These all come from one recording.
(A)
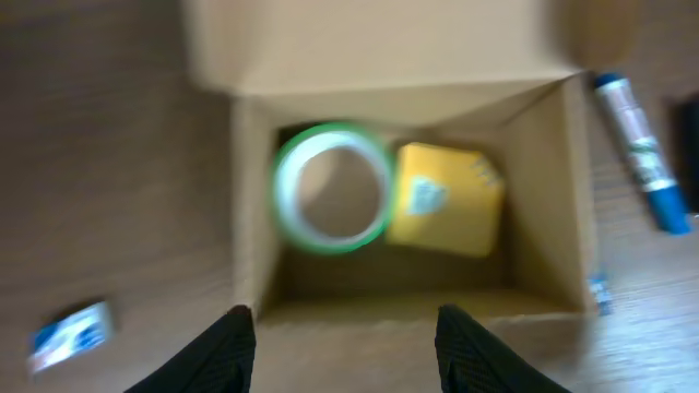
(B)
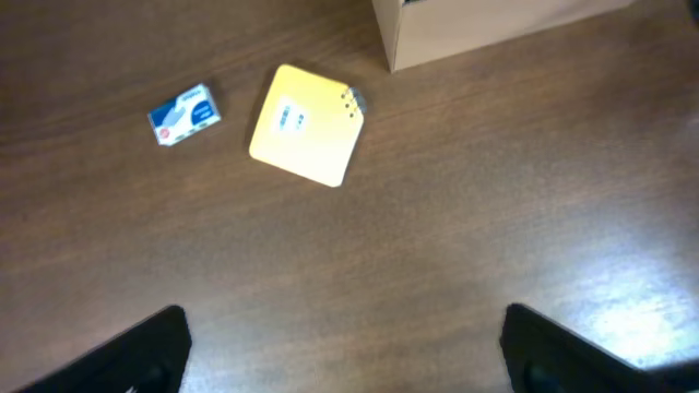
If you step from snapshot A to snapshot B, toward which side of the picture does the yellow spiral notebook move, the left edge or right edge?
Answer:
left edge
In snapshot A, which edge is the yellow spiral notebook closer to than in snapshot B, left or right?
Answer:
right
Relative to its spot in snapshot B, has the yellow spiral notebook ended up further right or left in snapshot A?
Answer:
right
